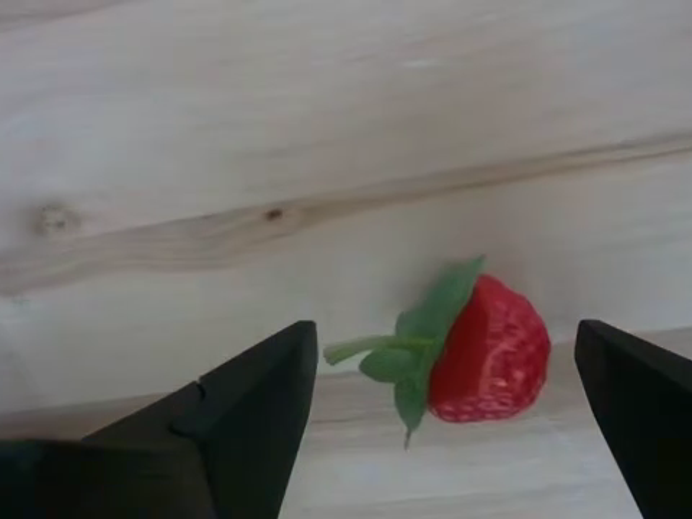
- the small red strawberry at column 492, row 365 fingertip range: 21 mm.
